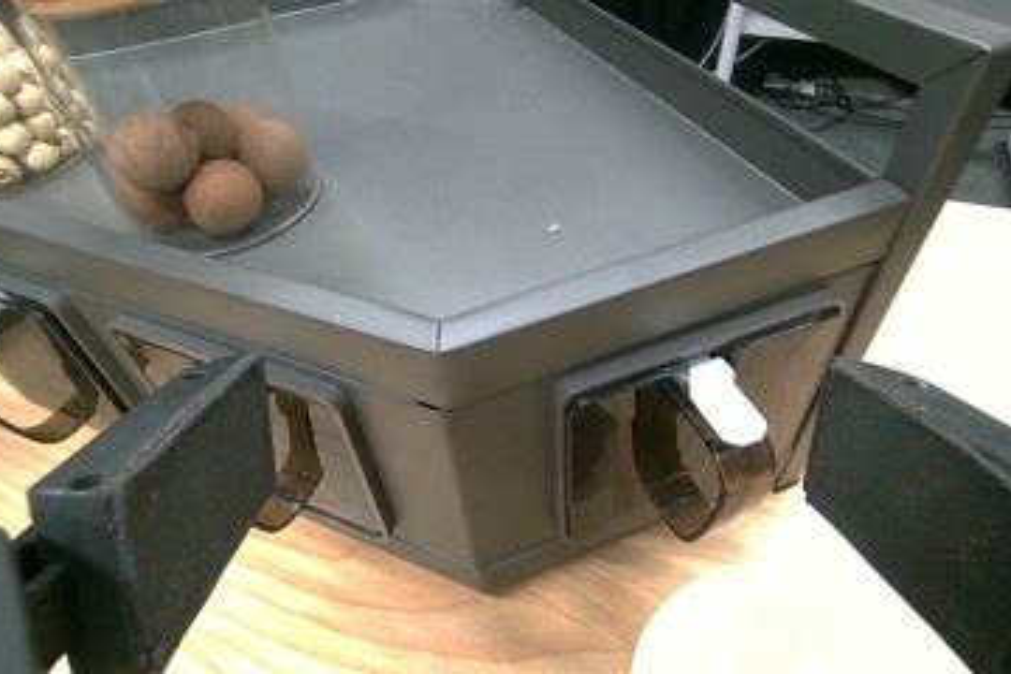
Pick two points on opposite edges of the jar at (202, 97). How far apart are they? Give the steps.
Actual size: about 5.8 cm
Edge pixels: (81, 142), (282, 69)
Size in the image = sqrt((282 - 81)^2 + (142 - 69)^2) = 214 px
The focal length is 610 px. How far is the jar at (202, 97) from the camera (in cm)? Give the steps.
Depth = focal length * actual size / size in the image = 610 * 5.8 / 214 = 16.5 cm
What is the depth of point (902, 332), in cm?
30.4
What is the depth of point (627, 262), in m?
0.140
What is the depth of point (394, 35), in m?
0.308
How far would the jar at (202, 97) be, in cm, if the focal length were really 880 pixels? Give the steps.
Depth = focal length * actual size / size in the image = 880 * 5.8 / 214 = 23.9 cm
